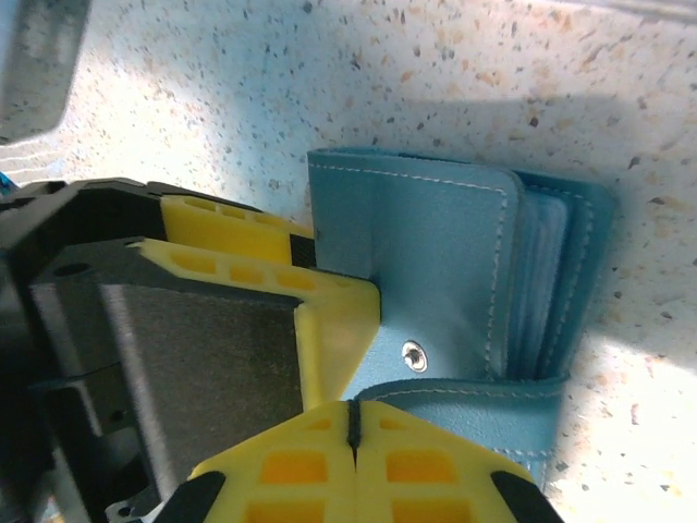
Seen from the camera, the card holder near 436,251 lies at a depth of 4.0 inches.
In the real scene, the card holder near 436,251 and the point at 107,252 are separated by 2.8 inches, point to point.
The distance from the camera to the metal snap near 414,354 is 4.6 inches.
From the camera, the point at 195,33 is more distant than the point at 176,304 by 3.5 inches.
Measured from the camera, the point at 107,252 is 3.4 inches away.
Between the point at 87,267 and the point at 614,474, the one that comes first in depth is the point at 87,267.
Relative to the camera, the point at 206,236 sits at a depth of 5.1 inches.
